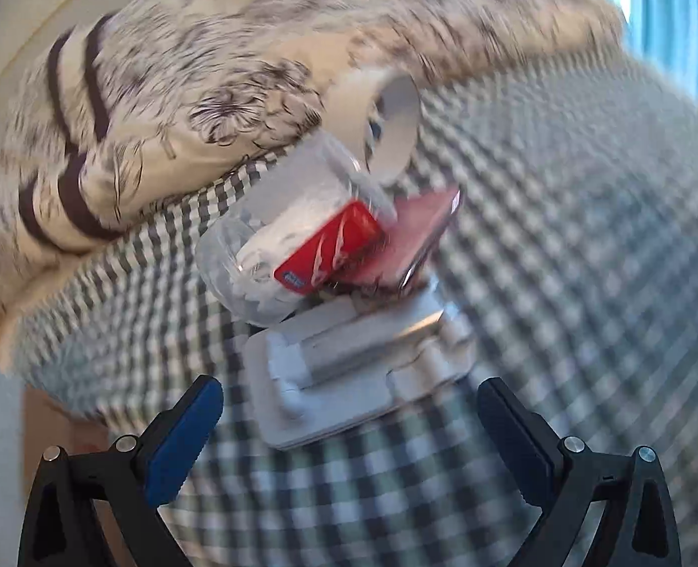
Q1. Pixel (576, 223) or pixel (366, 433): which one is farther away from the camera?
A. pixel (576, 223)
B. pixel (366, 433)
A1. A

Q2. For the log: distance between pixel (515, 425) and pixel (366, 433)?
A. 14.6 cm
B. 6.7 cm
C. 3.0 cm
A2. B

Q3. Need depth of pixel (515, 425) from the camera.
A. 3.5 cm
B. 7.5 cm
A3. B

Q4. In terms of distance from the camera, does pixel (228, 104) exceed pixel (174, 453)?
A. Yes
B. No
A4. A

